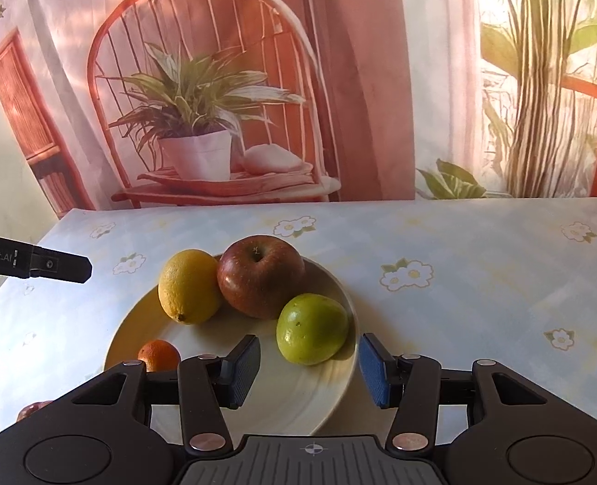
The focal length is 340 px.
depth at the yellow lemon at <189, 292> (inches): 10.1
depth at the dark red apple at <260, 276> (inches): 9.6
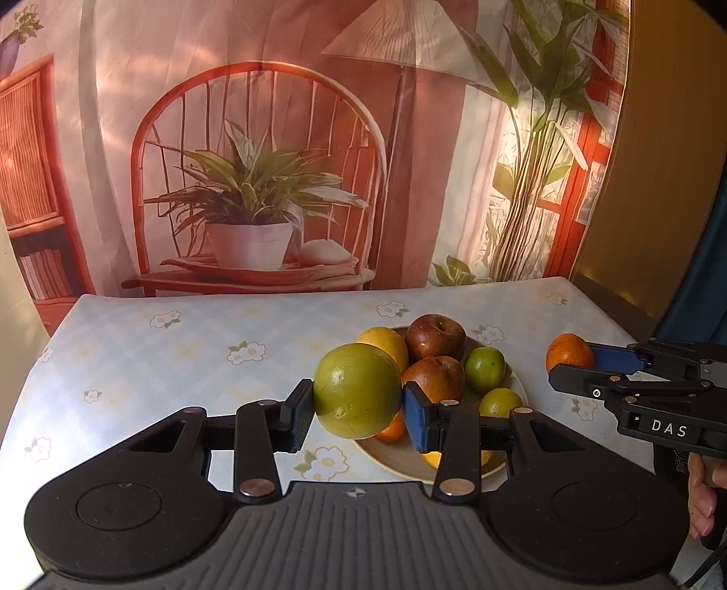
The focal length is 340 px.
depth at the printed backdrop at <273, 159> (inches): 16.7
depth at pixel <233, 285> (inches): 21.1
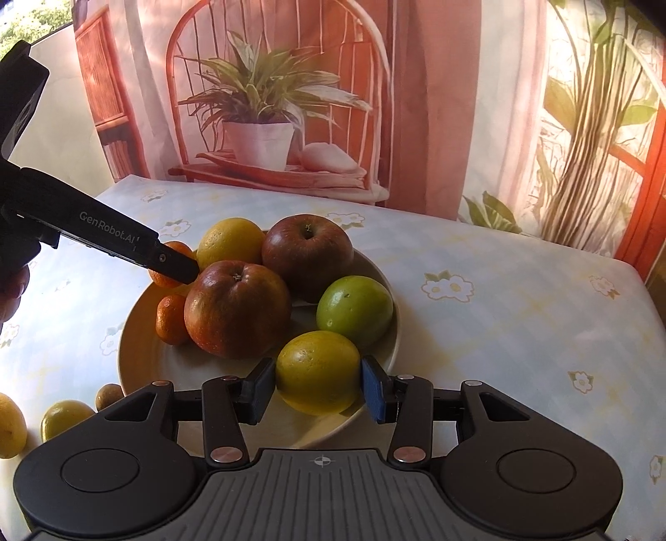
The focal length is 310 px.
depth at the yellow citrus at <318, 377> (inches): 4.8
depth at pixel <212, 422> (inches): 2.7
